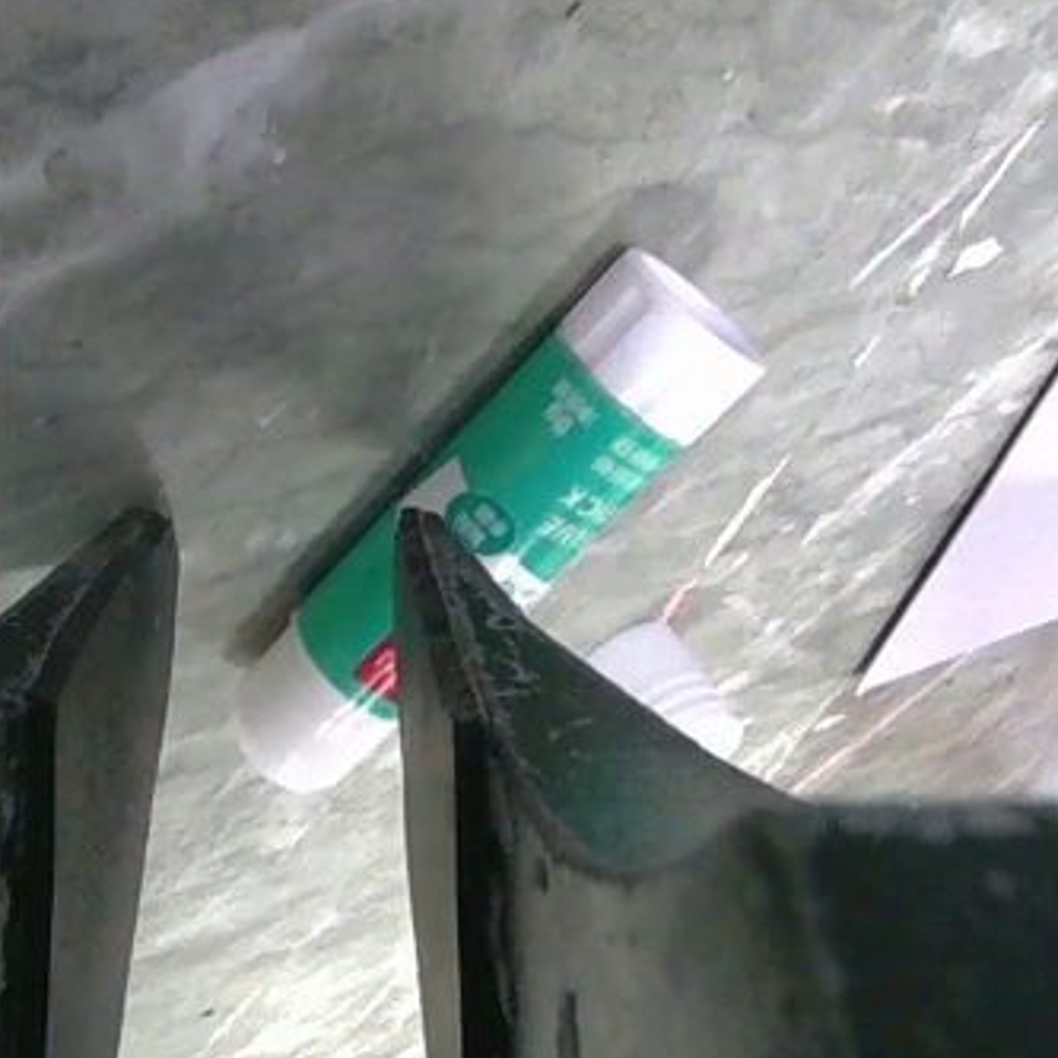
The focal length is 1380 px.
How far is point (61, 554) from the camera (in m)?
0.147
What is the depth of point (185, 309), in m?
0.131
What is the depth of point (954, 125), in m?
0.165
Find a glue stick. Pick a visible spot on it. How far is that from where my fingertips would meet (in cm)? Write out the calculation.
Where the fingertips would meet: pixel (277, 532), depth ≈ 14.9 cm
Glue stick: pixel (522, 500), depth ≈ 15.2 cm
Ahead = object depth - fingertip depth = 15.2 - 14.9 = 0.3 cm
Right of the fingertips ≈ 2.7 cm
Down from the fingertips ≈ -0.3 cm
Straight-line distance = sqrt(ahead^2 + right^2 + down^2) = sqrt(0.3^2 + 2.7^2 + (-0.3)^2) = 2.7 cm
